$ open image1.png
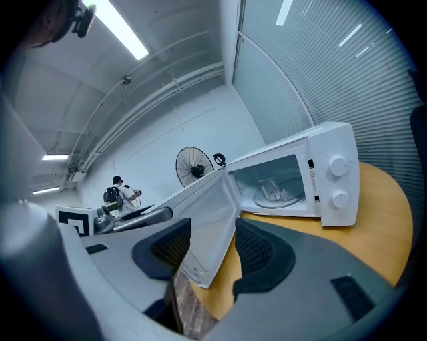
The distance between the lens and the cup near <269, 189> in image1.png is 35cm.
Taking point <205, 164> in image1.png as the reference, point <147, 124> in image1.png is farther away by 71cm.
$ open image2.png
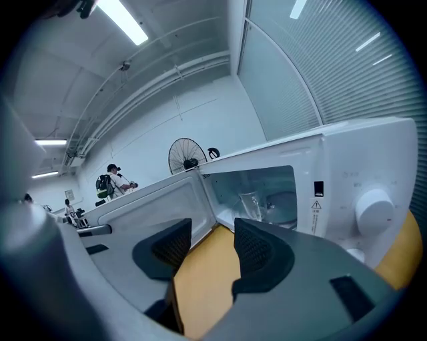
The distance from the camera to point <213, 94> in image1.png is 196cm.
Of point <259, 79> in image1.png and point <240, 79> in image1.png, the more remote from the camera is point <240, 79> in image1.png.
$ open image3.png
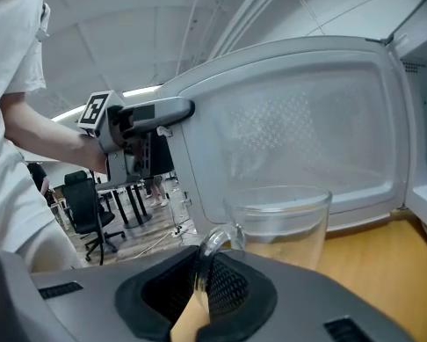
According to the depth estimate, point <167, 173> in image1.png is 215cm from the camera.
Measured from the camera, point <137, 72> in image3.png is 242cm away.
